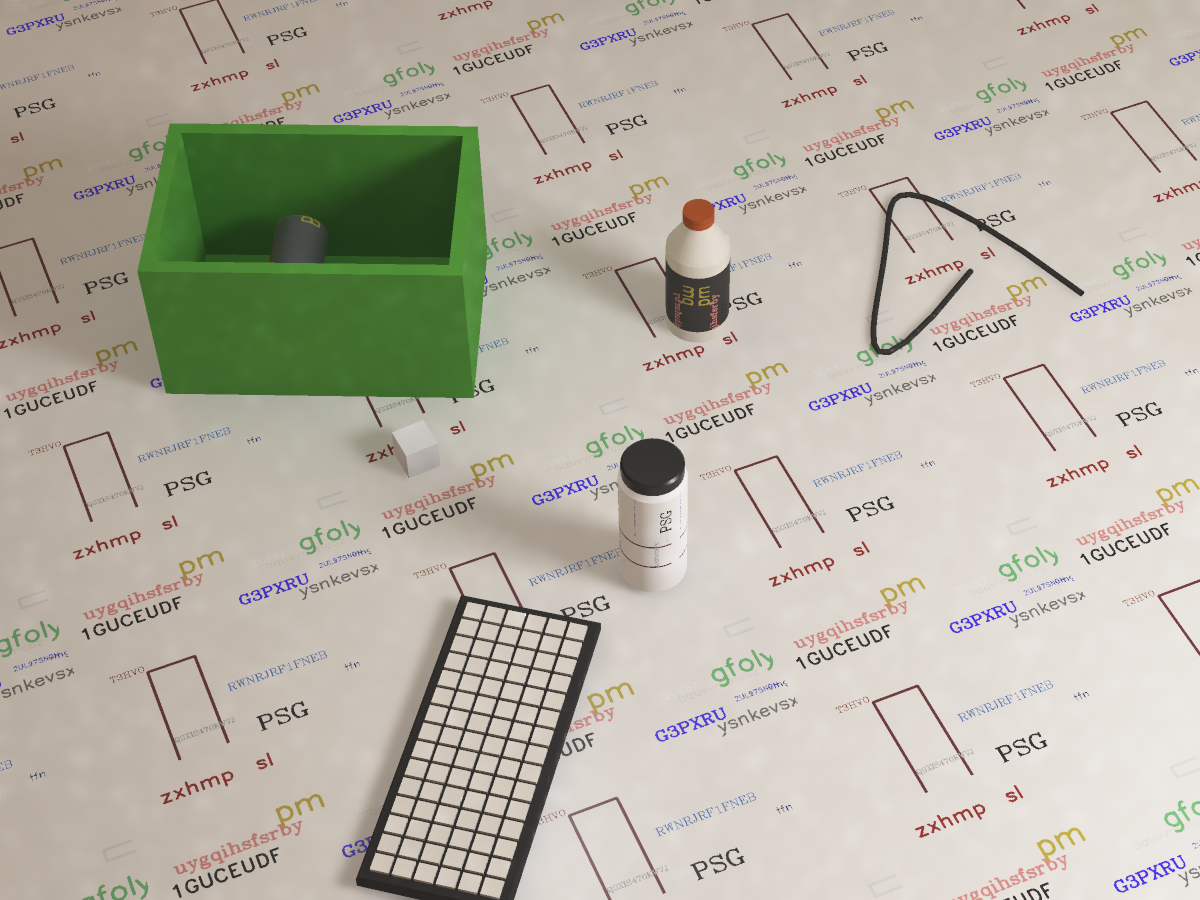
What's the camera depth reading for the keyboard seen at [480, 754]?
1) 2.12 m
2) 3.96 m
1
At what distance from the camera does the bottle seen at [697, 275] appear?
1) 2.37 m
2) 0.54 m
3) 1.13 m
1
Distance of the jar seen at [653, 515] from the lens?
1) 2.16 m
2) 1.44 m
1
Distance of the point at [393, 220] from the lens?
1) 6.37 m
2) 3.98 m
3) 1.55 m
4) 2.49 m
4
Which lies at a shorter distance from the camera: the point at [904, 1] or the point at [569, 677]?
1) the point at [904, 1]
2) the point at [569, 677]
2
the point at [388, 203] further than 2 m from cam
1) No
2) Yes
2
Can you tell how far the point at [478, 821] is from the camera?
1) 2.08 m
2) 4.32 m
1
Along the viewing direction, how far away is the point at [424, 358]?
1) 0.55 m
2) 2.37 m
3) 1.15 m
2
